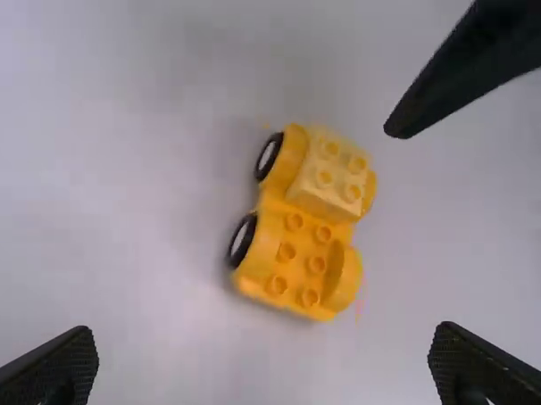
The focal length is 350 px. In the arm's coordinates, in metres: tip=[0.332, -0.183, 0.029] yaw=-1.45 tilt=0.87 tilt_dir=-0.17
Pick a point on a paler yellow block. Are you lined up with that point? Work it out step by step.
Paler yellow block: at (330, 174)
Spot straight below the gripper: (218, 346)
Error right in the picture ≈ 0.040 m
Error up in the picture ≈ 0.072 m
Picture right, in the arm's axes = (cos(yaw), sin(yaw)) = (cos(-1.45), sin(-1.45)) = (0.121, -0.993)
Picture up, in the arm's axes = (-sin(yaw), cos(yaw)) = (0.993, 0.121)
Move = error right × picture right + error up × picture up = 0.040 × (0.121, -0.993) + 0.072 × (0.993, 0.121) = (0.076, -0.031) m
Target = tip + move = (0.332, -0.183) + (0.076, -0.031) = (0.408, -0.214) m
Length of the move = √(0.076² + (-0.031)²) = 0.082 m
Lined up (within 0.02 m)? 0.082 ≥ 0.02, so no
